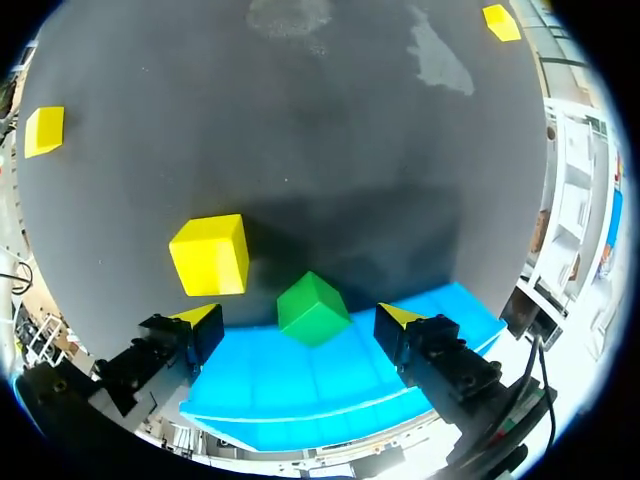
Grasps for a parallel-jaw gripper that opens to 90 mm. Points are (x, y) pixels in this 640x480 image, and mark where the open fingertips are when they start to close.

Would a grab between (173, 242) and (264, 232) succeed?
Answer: Yes

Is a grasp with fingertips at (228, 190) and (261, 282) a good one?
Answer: Yes

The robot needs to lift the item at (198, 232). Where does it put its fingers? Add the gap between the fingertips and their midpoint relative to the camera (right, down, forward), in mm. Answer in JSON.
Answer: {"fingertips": [[171, 225], [263, 272]], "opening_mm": 55, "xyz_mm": [-46, 8, 100]}

